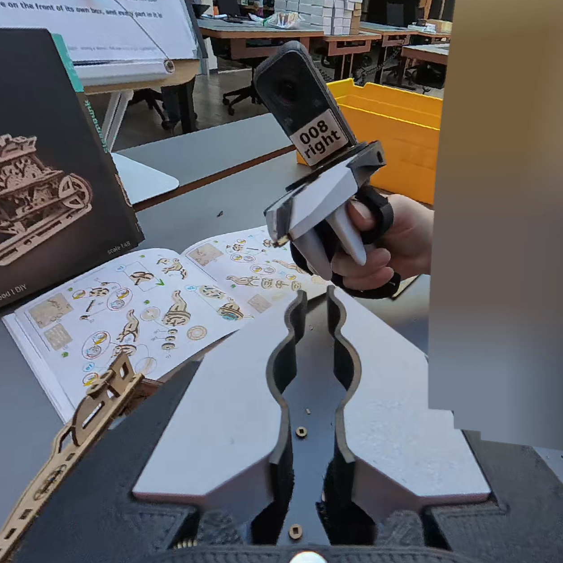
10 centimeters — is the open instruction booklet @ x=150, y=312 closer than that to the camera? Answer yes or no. No.
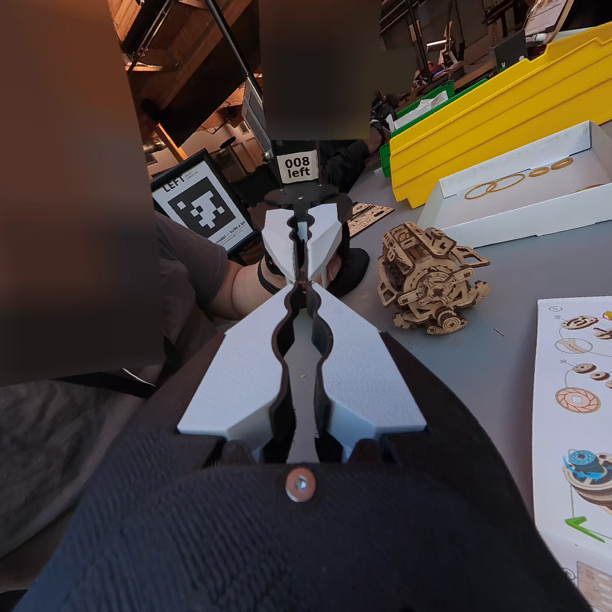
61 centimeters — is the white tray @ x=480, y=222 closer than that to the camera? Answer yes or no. Yes.
